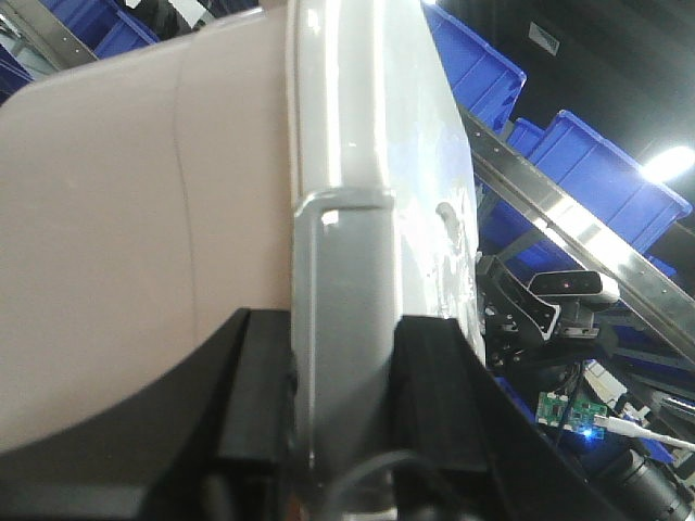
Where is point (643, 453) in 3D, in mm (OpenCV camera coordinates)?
(235, 166, 417)

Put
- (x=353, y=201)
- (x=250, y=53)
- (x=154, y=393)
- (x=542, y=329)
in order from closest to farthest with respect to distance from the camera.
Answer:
(x=154, y=393) < (x=353, y=201) < (x=250, y=53) < (x=542, y=329)

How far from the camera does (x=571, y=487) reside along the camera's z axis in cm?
6.9

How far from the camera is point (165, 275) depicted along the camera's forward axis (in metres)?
0.144

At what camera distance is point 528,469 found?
7.3 cm

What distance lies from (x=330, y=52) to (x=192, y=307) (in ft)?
0.235

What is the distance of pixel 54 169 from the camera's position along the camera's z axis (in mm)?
169

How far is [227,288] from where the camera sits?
0.133 metres

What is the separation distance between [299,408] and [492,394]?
3.3cm

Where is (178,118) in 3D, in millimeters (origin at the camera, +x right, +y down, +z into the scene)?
(-42, -32, 146)

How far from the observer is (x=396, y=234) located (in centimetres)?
11.0

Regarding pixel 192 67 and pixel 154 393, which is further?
pixel 192 67

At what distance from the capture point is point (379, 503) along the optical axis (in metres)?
0.100

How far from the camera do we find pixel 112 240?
155 millimetres

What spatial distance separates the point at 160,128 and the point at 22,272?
6.8cm

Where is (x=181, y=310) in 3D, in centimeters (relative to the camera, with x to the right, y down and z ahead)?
(-4.0, 1.9, 14.1)

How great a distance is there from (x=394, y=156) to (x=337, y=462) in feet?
0.250

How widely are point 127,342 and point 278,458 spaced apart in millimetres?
86

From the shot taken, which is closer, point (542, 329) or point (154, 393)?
point (154, 393)

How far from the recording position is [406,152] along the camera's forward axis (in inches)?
6.32

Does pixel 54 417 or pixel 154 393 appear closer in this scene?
pixel 154 393

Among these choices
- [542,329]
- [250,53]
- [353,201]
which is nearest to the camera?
[353,201]

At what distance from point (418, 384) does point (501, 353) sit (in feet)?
1.205
